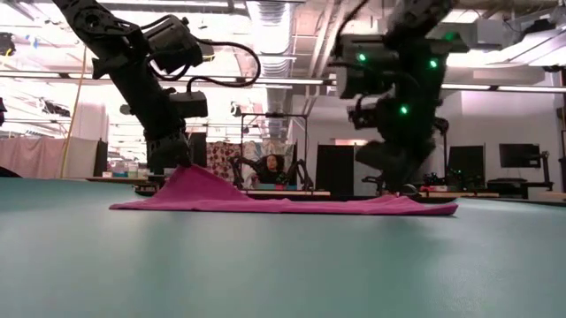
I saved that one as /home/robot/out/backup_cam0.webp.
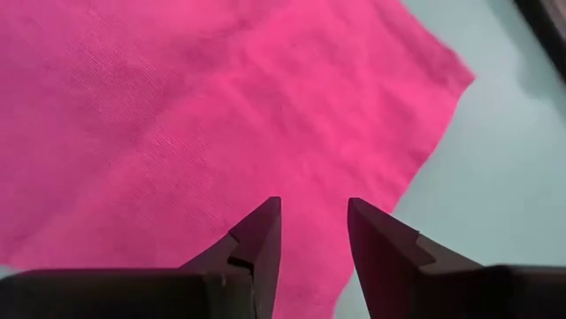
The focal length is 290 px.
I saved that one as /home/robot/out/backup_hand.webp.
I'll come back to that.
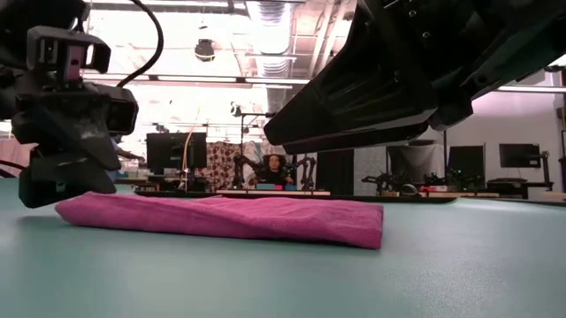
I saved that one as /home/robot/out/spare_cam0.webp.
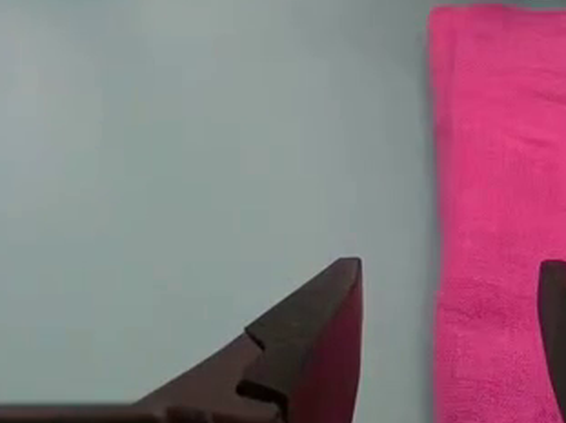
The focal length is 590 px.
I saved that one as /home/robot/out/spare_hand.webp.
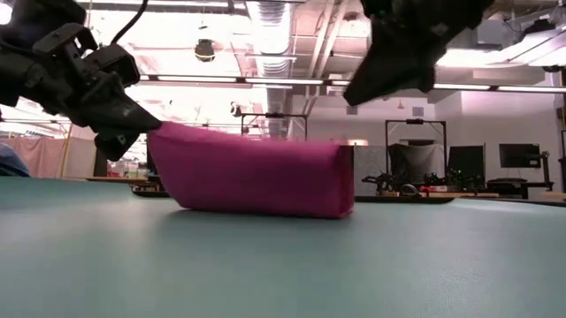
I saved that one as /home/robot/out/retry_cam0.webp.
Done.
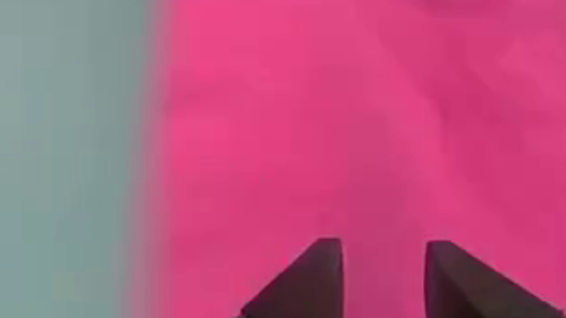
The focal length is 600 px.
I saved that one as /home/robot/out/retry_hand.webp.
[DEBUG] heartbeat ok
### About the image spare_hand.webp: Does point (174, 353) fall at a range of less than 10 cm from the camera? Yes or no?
no

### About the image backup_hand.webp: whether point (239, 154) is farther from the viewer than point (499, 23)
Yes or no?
no

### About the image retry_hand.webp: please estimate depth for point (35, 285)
25.7 cm

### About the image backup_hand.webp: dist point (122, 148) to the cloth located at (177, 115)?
2.5 cm

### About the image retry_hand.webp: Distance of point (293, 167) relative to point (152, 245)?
6.9 cm

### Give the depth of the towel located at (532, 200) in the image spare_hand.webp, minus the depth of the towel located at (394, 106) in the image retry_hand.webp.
-8.8 cm

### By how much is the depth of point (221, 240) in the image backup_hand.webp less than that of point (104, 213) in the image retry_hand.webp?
20.0 cm

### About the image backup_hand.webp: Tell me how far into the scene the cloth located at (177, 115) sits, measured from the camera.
12.2 cm

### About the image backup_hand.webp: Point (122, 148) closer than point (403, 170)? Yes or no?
yes

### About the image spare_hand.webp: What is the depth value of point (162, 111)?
23.7 cm

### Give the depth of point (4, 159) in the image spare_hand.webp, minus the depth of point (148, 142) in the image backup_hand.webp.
10.8 cm

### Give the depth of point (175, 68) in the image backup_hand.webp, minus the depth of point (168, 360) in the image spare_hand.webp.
-4.1 cm

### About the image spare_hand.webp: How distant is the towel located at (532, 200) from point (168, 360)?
12.2 cm

